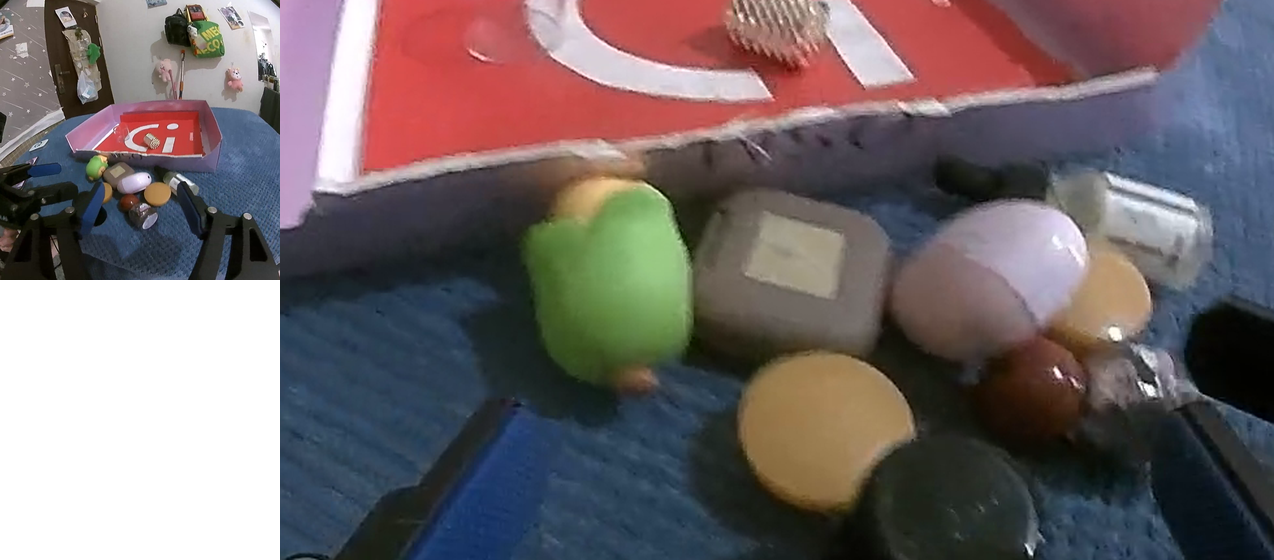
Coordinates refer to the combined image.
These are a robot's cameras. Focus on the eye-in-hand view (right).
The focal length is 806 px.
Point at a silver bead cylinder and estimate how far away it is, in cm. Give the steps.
Position in the image: (769, 19)
Edges: (728, 8), (828, 40)
Size in pixels = √((828 - 728)² + (40 - 8)²) = 105 px
Actual size ≈ 3.8 cm
Depth = focal length · actual size / size in pixels = 806 · 3.8 / 105 = 29.2 cm
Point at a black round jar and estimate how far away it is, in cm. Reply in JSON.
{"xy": [932, 548], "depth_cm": 12.3}
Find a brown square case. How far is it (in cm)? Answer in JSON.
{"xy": [794, 274], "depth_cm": 19.6}
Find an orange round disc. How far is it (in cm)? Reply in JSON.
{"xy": [826, 428], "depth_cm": 16.7}
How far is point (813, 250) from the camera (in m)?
0.203
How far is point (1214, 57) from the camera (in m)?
0.370
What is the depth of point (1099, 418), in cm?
17.9
